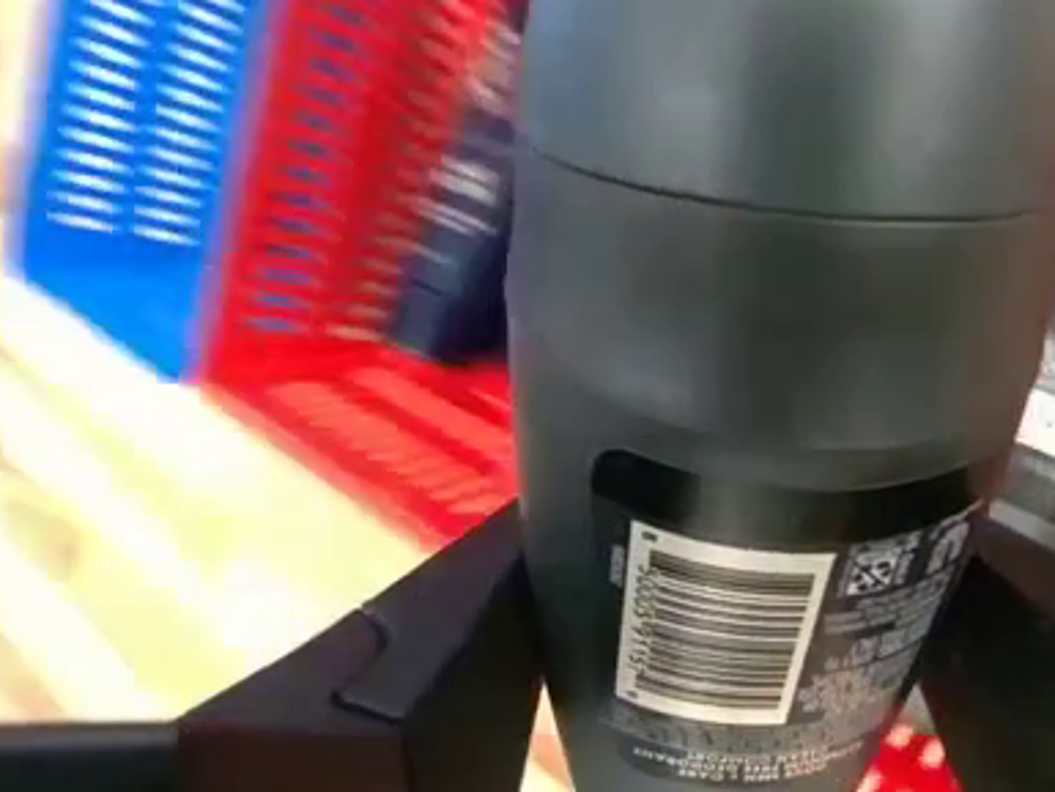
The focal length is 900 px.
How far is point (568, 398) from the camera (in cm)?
7.1
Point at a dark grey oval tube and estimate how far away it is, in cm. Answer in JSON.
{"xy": [815, 61], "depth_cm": 5.6}
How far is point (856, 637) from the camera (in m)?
0.077
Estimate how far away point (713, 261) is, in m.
0.062
